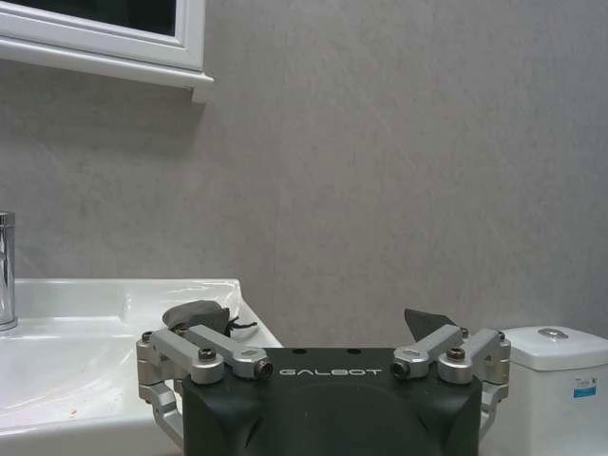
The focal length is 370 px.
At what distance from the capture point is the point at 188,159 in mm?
756

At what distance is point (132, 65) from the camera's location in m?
0.611

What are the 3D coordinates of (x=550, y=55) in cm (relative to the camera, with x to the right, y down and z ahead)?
(74.2, -51.7, 108.3)

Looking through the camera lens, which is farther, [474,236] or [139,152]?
[474,236]

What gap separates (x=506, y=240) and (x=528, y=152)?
26.7 cm

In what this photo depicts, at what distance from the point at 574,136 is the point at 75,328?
4.598 feet

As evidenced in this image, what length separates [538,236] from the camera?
1.090 metres

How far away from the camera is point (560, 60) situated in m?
1.099

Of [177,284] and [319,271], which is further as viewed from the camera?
[319,271]

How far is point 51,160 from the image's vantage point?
67.5 centimetres

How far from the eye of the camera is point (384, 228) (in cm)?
91.6

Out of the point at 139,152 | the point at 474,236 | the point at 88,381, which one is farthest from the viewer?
the point at 474,236

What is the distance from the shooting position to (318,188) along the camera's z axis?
0.854m

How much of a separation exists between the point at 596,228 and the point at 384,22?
0.937 meters

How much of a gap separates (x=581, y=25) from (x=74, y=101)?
140.7 centimetres

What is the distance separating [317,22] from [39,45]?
55.0cm

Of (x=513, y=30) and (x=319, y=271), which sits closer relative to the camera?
(x=319, y=271)

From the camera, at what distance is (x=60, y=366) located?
0.577 meters

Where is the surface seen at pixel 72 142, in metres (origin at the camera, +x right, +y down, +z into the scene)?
(-0.422, -0.165, 0.685)

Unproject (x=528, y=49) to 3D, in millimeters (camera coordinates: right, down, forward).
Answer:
(660, -520, 1055)

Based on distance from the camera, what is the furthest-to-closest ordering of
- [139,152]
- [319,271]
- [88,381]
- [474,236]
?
[474,236], [319,271], [139,152], [88,381]

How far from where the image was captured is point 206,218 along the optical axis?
2.535 ft

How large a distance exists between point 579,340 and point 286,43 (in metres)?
1.052
